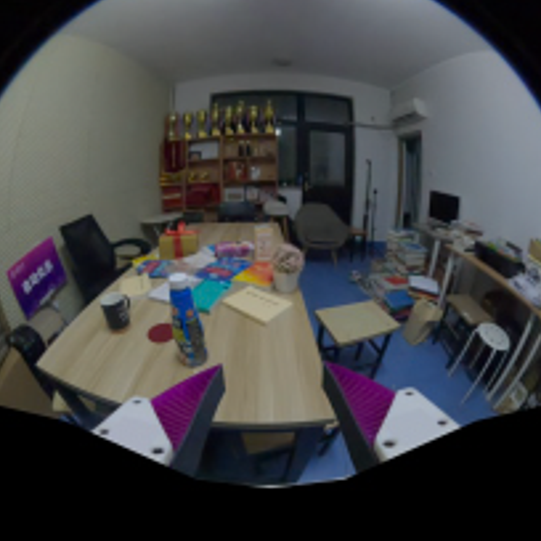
> How far is the blue bottle at (186,314) located from the spot at pixel (136,186)? Tell me briefly.
Approximately 2.81 m.
> Estimate the distance from the camera to the floor at (441,385). Tell me briefly.
Roughly 1.15 m from the viewpoint.
> Estimate the camera's range to the long wooden table at (240,354). Tell me briefly.
Looks like 0.53 m.
> what depth is the blue bottle at (186,314) at
Tell me briefly.
Its depth is about 0.44 m.
